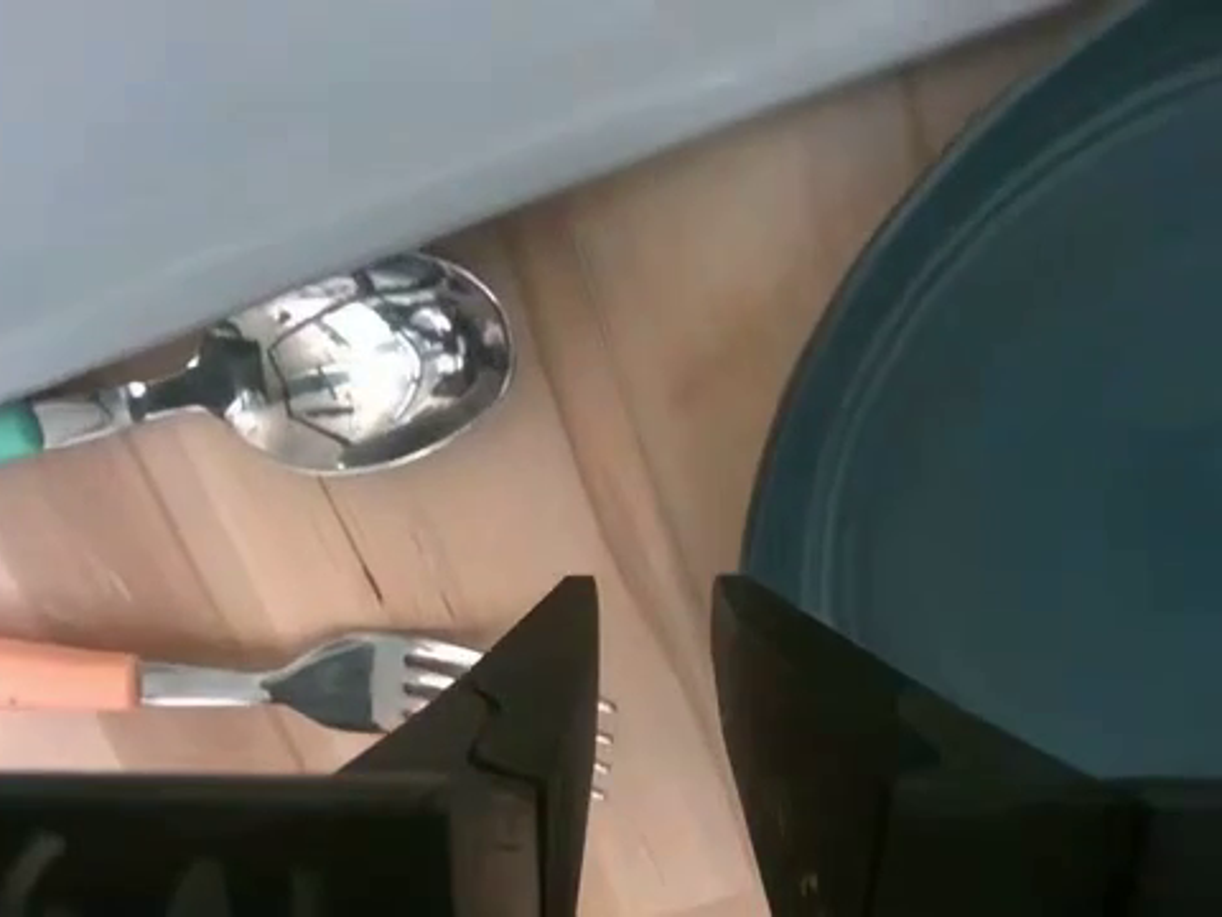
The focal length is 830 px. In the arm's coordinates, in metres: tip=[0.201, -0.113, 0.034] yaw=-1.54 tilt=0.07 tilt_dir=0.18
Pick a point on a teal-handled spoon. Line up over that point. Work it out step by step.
Teal-handled spoon: at (357, 357)
Going straight down, the gripper lands at: (635, 483)
Offset right in the picture ≈ -0.046 m
Offset up in the picture ≈ 0.026 m
Picture right, in the arm's axes = (cos(yaw), sin(yaw)) = (cos(-1.54), sin(-1.54)) = (0.031, -1.000)
Picture up, in the arm's axes = (-sin(yaw), cos(yaw)) = (1.000, 0.031)
Move = offset right · picture right + offset up · picture up = -0.046 · (0.031, -1.000) + 0.026 · (1.000, 0.031) = (0.025, 0.047) m
Goal = tip + move = (0.201, -0.113) + (0.025, 0.047) = (0.226, -0.066) m
Distance to move = √(0.025² + 0.047²) = 0.053 m
Lined up before moving (within 0.02 m)? 0.053 ≥ 0.02, so no
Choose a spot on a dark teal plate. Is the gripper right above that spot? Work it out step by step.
Dark teal plate: at (1083, 436)
Going straight down, the gripper lands at: (635, 483)
Offset right in the picture ≈ 0.080 m
Offset up in the picture ≈ 0.012 m
Picture right, in the arm's axes = (cos(yaw), sin(yaw)) = (cos(-1.54), sin(-1.54)) = (0.031, -1.000)
Picture up, in the arm's axes = (-sin(yaw), cos(yaw)) = (1.000, 0.031)
Move = offset right · picture right + offset up · picture up = 0.080 · (0.031, -1.000) + 0.012 · (1.000, 0.031) = (0.014, -0.080) m
Goal = tip + move = (0.201, -0.113) + (0.014, -0.080) = (0.215, -0.193) m
Distance to move = √(0.014² + (-0.080)²) = 0.081 m
Lined up (within 0.02 m)? 0.081 ≥ 0.02, so no
